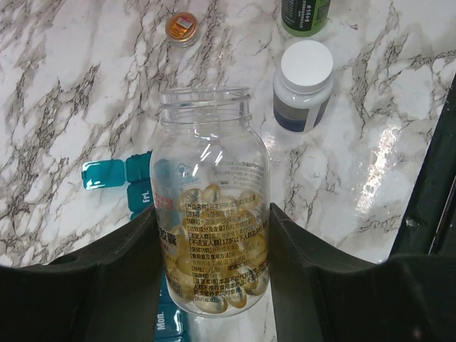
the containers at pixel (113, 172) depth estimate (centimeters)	28.0
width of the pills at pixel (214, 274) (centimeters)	4.4
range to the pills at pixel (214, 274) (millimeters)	110
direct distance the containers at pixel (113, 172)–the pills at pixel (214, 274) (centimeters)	20.7
